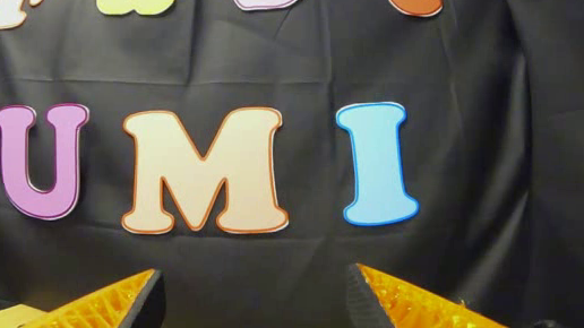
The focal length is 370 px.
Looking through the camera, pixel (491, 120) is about 79.8 cm away.
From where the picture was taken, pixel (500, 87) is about 80.4 cm away.
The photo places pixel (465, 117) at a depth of 78.1 cm.
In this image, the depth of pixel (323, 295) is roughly 74.0 cm.
